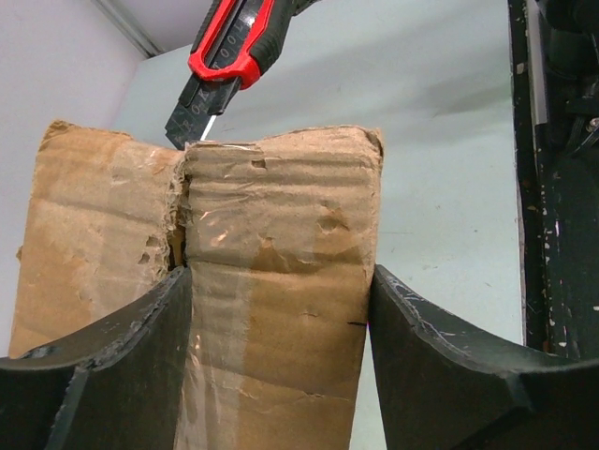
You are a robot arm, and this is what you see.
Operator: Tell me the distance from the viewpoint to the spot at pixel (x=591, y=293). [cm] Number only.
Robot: 32.3
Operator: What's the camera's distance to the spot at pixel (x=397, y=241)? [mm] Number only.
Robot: 418
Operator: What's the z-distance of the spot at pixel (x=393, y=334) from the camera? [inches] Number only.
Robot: 4.4
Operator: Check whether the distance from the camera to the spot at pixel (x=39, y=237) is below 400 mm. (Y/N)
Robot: Y
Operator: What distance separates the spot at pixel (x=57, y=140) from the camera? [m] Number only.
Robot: 0.150
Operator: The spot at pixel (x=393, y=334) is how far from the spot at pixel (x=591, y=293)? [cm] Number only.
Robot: 29.7
